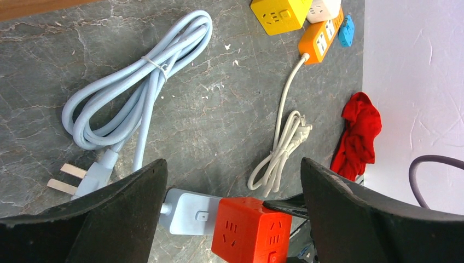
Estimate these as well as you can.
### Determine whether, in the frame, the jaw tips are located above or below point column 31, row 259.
above

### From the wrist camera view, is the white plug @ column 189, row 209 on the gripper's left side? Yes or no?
yes

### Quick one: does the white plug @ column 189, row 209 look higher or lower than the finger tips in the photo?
lower

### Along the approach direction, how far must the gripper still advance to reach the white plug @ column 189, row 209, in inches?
0.7 in

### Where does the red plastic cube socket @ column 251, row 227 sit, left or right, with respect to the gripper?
right

